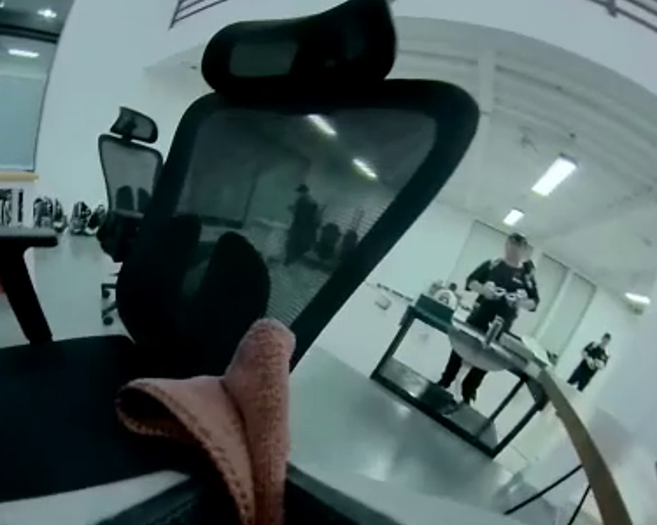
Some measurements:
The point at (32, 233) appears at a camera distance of 0.292 m.
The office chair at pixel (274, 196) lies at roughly 0.327 m from the camera.
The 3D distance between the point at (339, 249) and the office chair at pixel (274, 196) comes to 0.115 m.
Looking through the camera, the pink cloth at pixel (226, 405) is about 0.081 m away.
